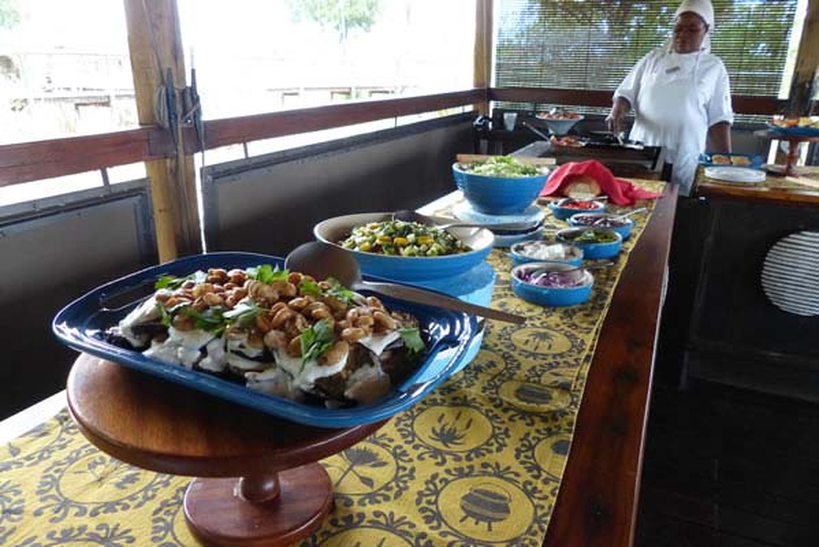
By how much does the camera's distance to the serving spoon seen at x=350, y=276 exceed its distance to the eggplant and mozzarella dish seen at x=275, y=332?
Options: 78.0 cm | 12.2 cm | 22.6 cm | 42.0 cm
22.6 cm
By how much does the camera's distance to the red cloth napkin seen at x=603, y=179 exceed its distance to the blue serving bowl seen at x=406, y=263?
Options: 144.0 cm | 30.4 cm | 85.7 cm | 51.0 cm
85.7 cm
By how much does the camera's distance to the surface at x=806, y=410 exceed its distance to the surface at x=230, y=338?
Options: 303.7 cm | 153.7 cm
153.7 cm
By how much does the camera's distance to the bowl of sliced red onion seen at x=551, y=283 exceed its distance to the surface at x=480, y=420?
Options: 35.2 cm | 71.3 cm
35.2 cm
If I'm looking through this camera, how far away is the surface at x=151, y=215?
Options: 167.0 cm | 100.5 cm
167.0 cm
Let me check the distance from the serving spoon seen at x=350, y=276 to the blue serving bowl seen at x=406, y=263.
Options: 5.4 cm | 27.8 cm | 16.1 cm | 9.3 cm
16.1 cm
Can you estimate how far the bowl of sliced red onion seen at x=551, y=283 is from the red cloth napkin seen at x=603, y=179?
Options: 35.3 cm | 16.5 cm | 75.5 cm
75.5 cm
